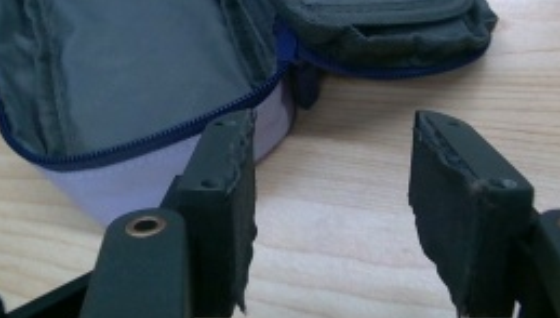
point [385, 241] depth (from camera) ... 0.167 metres
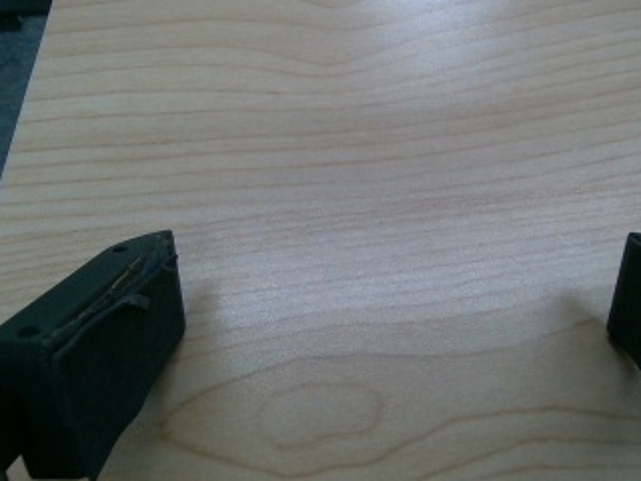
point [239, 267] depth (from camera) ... 0.104 metres
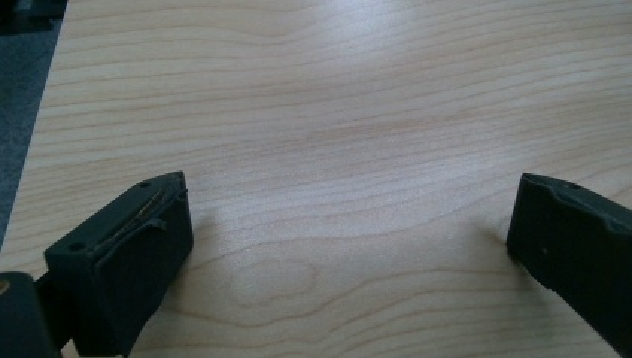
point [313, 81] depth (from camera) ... 0.122 metres
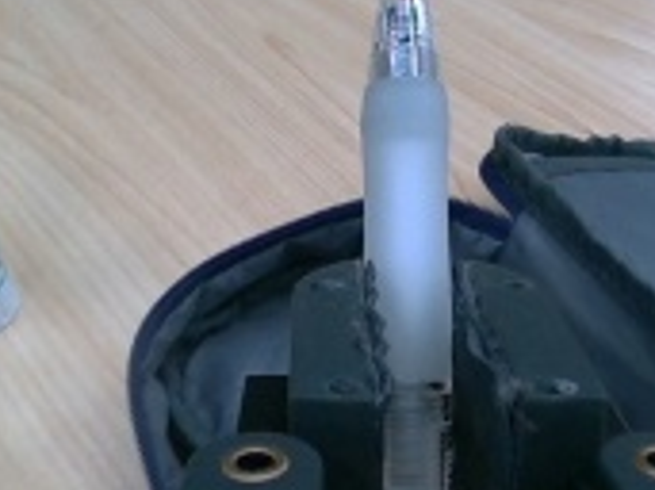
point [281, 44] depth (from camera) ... 0.381 metres
